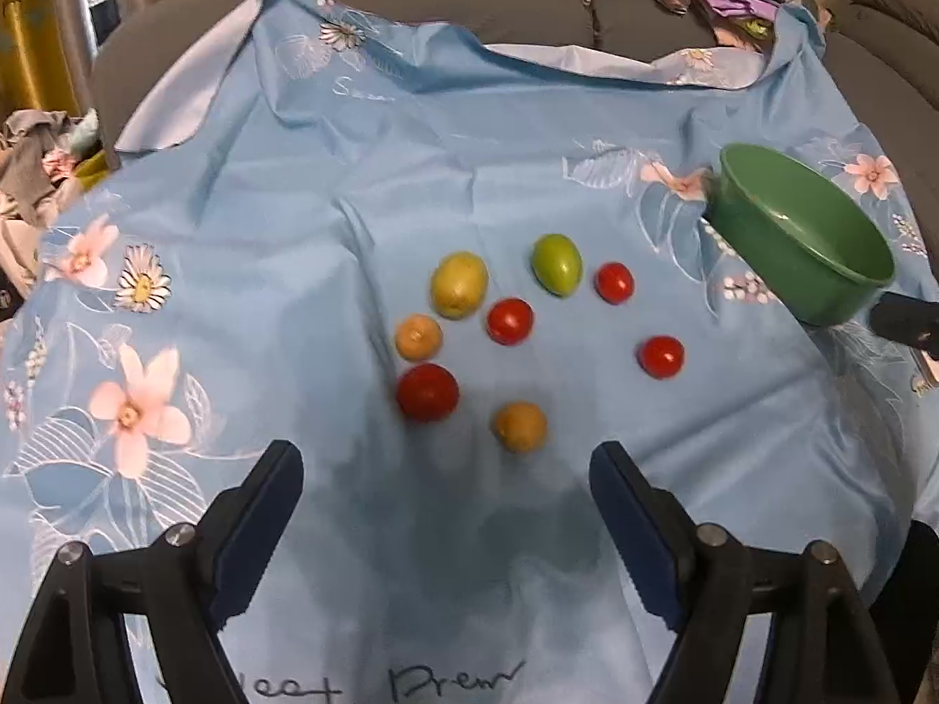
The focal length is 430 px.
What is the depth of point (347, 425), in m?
0.21
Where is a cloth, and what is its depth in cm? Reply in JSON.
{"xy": [323, 148], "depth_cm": 39.6}
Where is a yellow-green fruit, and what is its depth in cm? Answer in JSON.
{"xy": [459, 284], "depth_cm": 25.3}
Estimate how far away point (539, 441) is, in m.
0.21
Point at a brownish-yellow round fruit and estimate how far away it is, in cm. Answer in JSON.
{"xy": [518, 424], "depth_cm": 20.4}
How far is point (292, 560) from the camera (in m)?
0.17
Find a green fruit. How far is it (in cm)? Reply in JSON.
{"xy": [556, 262], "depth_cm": 27.2}
